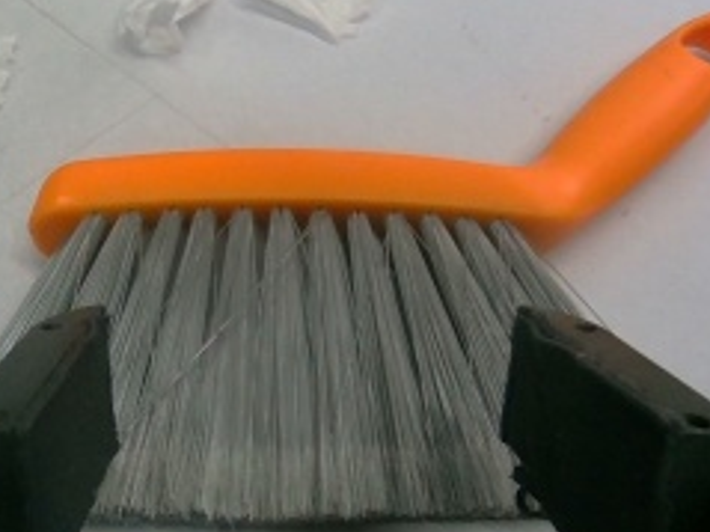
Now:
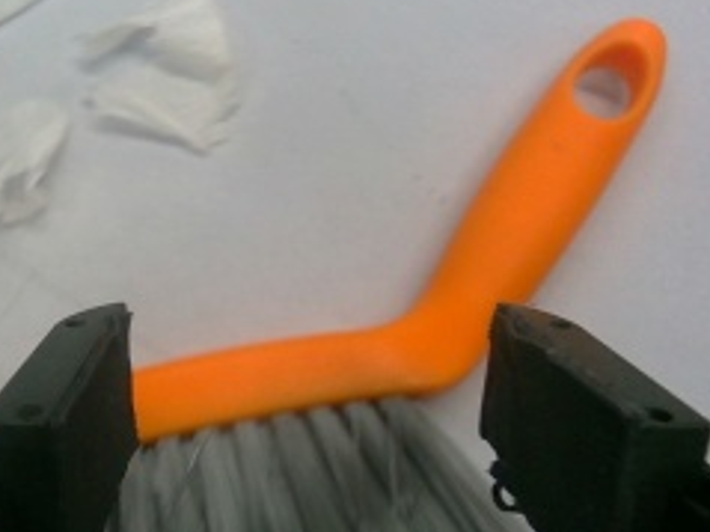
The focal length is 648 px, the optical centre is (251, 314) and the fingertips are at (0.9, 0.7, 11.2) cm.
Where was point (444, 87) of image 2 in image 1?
[555, 40]
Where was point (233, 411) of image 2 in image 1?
[345, 199]
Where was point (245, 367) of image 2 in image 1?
[364, 165]
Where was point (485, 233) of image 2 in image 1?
[599, 123]
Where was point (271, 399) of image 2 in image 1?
[382, 197]
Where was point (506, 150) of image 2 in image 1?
[617, 76]
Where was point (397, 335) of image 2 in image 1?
[517, 179]
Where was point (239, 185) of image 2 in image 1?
[362, 70]
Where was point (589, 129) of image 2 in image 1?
[697, 67]
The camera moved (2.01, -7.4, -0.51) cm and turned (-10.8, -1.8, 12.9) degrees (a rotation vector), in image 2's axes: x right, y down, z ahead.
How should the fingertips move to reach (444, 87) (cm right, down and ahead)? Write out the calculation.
Same point in image 1: (555, 40)
Lens distortion: small
Without the rotation = (555, 40) rotated by (10.8, 1.8, -12.9) degrees = (525, -199)
Parallax in y = -199 − 87 = -286 px
Pixels from centre = -199 − 314 = -513 px
Depth = (focal length × move down − pixels from centre × move ahead) ÷ parallax = (648 × (-7.4) − (-513) × (-0.51)) ÷ (-286) = (-4795.2 − 261.63) ÷ (-286) = -5056.83 ÷ (-286) = 17.7 cm
Right of the camera = (x − centre x) × depth ÷ focal length = (444 − 251) × 17.7 ÷ 648 = 5.3 cm
Down from the camera = (y − centre y) × depth ÷ focal length = (87 − 314) × 17.7 ÷ 648 = -6.2 cm
Offset = (right, down, depth) − fingertips = (5.3, -6.2, 17.7) − (0.9, 0.7, 11.2) = (4.4, -6.9, 6.5) cm
Would the fingertips close on that exact spot? no
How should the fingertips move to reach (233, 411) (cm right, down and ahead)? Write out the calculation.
Same point in image 1: (345, 199)
Lens distortion: small
Without the rotation = (345, 199) rotated by (10.8, 1.8, -12.9) degrees = (328, 45)
Parallax in y = 45 − 411 = -366 px
Pixels from centre = 45 − 314 = -269 px
Depth = (focal length × move down − pixels from centre × move ahead) ÷ parallax = (648 × (-7.4) − (-269) × (-0.51)) ÷ (-366) = (-4795.2 − 137.19) ÷ (-366) = -4932.39 ÷ (-366) = 13.5 cm
Right of the camera = (x − centre x) × depth ÷ focal length = (233 − 251) × 13.5 ÷ 648 = -0.4 cm
Down from the camera = (y − centre y) × depth ÷ focal length = (411 − 314) × 13.5 ÷ 648 = 2.0 cm
Offset = (right, down, depth) − fingertips = (-0.4, 2.0, 13.5) − (0.9, 0.7, 11.2) = (-1.3, 1.3, 2.3) cm
Would the fingertips close on that exact spot? no
